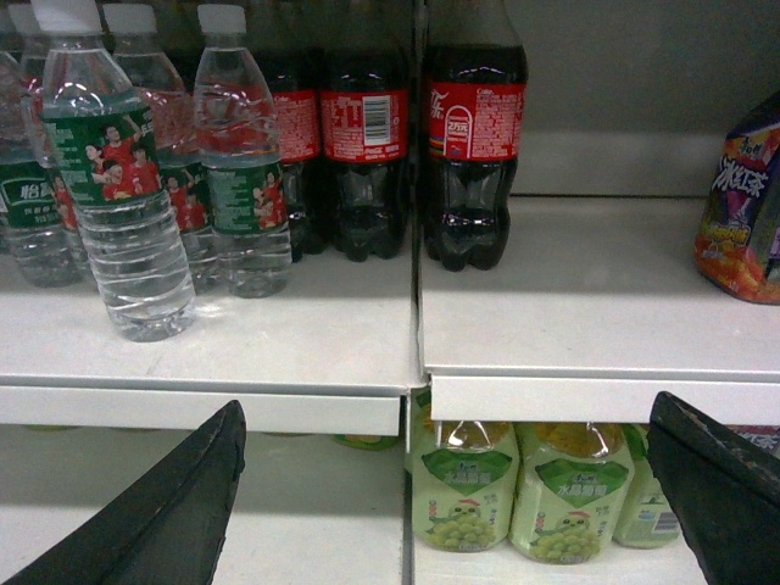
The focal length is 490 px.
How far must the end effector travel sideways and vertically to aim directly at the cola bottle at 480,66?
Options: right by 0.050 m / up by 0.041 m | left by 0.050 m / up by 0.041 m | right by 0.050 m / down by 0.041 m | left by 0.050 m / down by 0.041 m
right by 0.050 m / up by 0.041 m
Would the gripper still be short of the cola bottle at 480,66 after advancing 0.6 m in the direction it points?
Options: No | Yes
No
